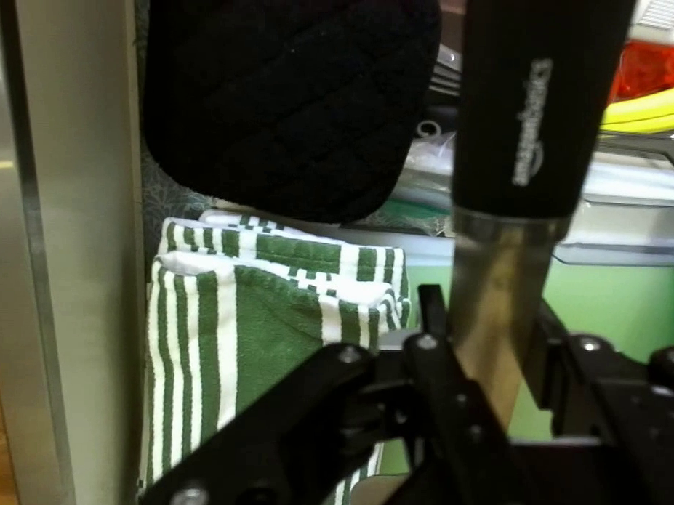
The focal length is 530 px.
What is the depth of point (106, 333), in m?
0.335
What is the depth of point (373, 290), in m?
0.330
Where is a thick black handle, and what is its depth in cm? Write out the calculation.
Position in the image: (544, 44)
Edge pixels: (461, 100), (603, 111)
Size in the image = sqrt((603 - 461)^2 + (111 - 100)^2) = 142 px
Real size ≈ 3.0 cm
Distance from the camera = focal length * real size / size in the image = 530 * 3.0 / 142 = 11.2 cm
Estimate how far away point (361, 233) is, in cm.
43.1
